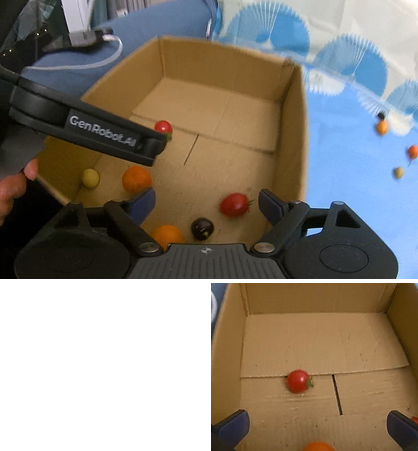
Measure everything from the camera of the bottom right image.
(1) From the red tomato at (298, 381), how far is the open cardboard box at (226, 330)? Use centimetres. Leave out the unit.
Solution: 11.2
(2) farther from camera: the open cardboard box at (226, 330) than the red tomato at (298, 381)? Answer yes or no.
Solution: no
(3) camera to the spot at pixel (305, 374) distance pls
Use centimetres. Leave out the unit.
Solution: 28.1
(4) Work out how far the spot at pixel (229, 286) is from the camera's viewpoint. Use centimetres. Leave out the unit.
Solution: 24.4
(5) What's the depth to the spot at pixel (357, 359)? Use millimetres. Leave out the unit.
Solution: 325
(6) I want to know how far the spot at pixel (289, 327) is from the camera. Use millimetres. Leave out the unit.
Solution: 348
